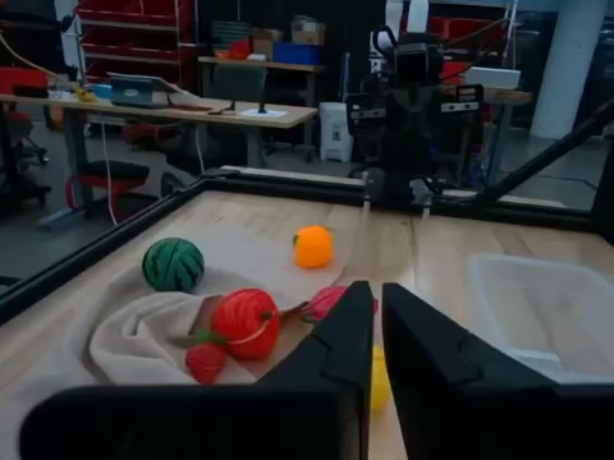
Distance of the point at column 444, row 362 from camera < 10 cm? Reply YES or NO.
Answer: YES
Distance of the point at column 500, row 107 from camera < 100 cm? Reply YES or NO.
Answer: NO
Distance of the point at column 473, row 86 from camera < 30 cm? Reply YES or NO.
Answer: NO
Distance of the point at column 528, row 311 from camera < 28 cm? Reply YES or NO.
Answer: NO
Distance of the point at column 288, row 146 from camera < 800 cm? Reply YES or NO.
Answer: YES
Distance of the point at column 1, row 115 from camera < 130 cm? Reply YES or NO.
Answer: NO
